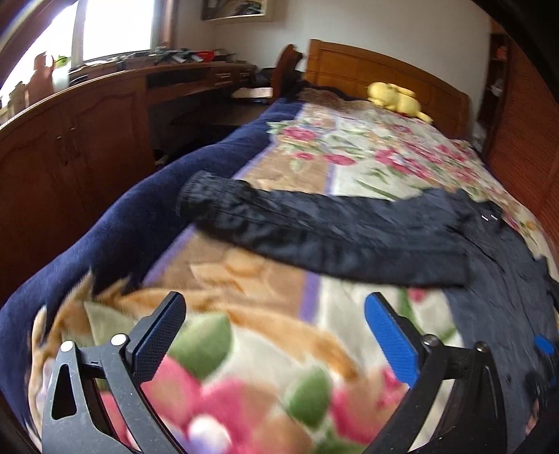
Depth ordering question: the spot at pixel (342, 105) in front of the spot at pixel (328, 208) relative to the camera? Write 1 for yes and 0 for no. 0
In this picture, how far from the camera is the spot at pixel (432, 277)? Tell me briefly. The camera is 20.1 centimetres from the spot at pixel (432, 277).
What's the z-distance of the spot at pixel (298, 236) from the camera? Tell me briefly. Roughly 22.2 centimetres from the viewpoint.
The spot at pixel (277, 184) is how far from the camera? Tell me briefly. Maybe 31.7 centimetres.
